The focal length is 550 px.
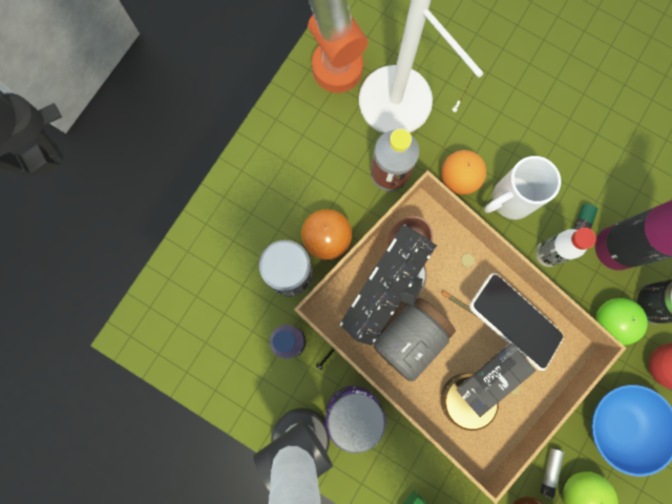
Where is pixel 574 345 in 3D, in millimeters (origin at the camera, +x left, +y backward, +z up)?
(-388, -886, -152)

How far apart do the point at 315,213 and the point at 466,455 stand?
17.56 inches

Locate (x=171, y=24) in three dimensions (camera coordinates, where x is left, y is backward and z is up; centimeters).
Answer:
(56.4, -189.5, 78.1)

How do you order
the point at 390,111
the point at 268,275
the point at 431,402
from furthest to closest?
the point at 390,111
the point at 431,402
the point at 268,275

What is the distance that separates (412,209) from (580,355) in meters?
0.360

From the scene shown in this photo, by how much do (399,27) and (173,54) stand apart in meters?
1.148

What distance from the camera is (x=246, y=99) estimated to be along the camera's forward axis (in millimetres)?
1851

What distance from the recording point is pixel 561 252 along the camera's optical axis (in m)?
0.822

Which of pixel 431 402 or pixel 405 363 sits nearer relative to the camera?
pixel 405 363

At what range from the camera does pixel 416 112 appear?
37.02 inches

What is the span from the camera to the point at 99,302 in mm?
1733

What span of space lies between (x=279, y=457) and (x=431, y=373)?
328 millimetres

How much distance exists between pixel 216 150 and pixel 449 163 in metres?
1.117

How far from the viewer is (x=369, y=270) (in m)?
0.905

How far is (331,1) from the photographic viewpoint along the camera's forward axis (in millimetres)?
716

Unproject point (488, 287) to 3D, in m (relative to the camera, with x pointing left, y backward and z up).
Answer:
(-0.233, -0.835, -0.054)

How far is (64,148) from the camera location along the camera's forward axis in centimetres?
181.8

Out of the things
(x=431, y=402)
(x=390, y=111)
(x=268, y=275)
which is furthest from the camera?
(x=390, y=111)

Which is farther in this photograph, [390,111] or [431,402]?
[390,111]

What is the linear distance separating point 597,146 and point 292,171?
1.741 feet

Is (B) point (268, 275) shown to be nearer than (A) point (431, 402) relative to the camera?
Yes

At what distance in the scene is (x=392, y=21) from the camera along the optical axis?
3.229 ft

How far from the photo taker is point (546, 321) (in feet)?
2.787
